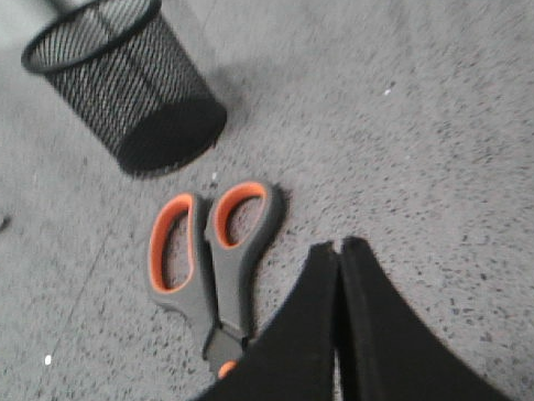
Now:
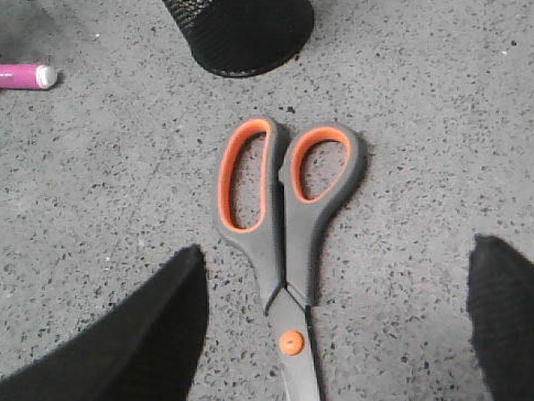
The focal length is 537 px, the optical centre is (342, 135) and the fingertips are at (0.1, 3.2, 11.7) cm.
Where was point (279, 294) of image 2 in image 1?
[215, 336]
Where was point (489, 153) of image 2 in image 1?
[388, 167]
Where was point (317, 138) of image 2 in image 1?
[236, 196]
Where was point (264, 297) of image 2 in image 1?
[200, 342]
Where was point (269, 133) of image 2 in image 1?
[191, 204]
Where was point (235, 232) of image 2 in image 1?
[167, 294]
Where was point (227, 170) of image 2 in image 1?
[156, 246]
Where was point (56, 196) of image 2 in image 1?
out of view
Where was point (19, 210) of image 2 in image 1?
out of view
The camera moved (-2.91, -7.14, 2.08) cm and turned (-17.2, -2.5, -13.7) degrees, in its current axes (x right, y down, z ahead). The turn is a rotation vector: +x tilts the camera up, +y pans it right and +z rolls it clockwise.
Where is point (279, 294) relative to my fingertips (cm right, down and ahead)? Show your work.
In image 1: (215, 336)
Lens distortion: small
Without the rotation = (215, 336) rotated by (17.2, 2.5, 13.7) degrees = (223, 136)
Disparity in y = 136 - 294 = -158 px
Pixels from centre = 136 - 135 = 1 px
Depth = (focal length · move down - pixels from centre · move ahead) / disparity = (537 · (-7.14) - 1 · 2.08) / (-158) = (-3834.18 - 2.08) / (-158) = -3836.26 / (-158) = 24.3 cm
Right of the camera = (x - centre x) · depth / focal length = (279 - 342) · 24.3 / 537 = -2.9 cm
Down from the camera = (y - centre y) · depth / focal length = (294 - 135) · 24.3 / 537 = 7.2 cm
From the fingertips = (right, down, depth) - fingertips = (-2.9, 7.2, 24.3) - (0.1, 3.2, 11.7) = (-3.0, 4.0, 12.6) cm
Between the fingers? no
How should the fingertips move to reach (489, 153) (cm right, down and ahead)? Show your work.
In image 1: (388, 167)
Lens distortion: small
Without the rotation = (388, 167) rotated by (17.2, 2.5, 13.7) degrees = (424, 18)
Disparity in y = 18 - 153 = -135 px
Pixels from centre = 18 - 135 = -117 px
Depth = (focal length · move down - pixels from centre · move ahead) / disparity = (537 · (-7.14) - (-117) · 2.08) / (-135) = (-3834.18 - (-243.36)) / (-135) = -3590.82 / (-135) = 26.6 cm
Right of the camera = (x - centre x) · depth / focal length = (489 - 342) · 26.6 / 537 = 7.3 cm
Down from the camera = (y - centre y) · depth / focal length = (153 - 135) · 26.6 / 537 = 0.9 cm
From the fingertips = (right, down, depth) - fingertips = (7.3, 0.9, 26.6) - (0.1, 3.2, 11.7) = (7.2, -2.3, 14.9) cm
Between the fingers? no
